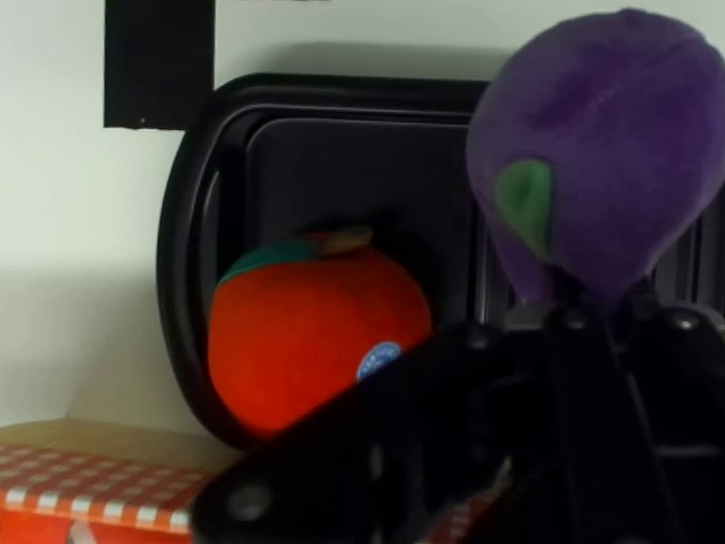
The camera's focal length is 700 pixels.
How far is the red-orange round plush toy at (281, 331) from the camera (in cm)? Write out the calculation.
True size: about 7.8 cm
Endpoints: (210, 377), (393, 260)
Apparent size = sqrt((393 - 210)^2 + (377 - 260)^2) = 217 px
Distance from the camera = focal length * true size / apparent size = 700 * 7.8 / 217 = 25.2 cm
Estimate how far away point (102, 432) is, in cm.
31.3
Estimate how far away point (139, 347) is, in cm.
32.0
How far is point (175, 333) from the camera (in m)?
0.294
